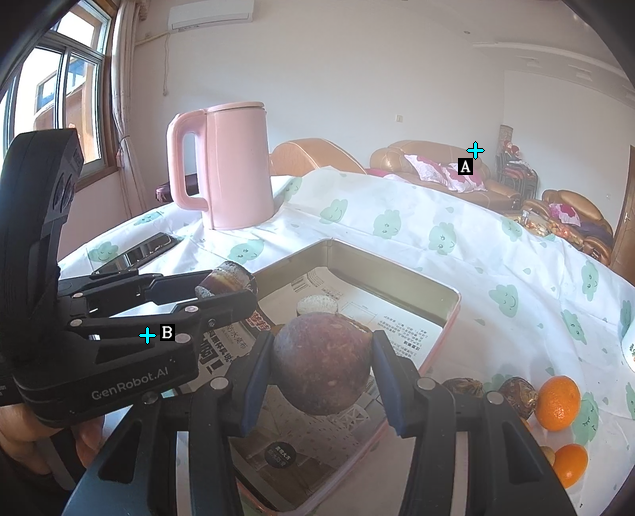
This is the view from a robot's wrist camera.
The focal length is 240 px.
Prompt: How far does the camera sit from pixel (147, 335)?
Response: approx. 3.2 inches

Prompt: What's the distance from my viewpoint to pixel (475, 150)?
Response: approx. 112.9 inches

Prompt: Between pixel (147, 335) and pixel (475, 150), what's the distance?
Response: approx. 165.8 inches

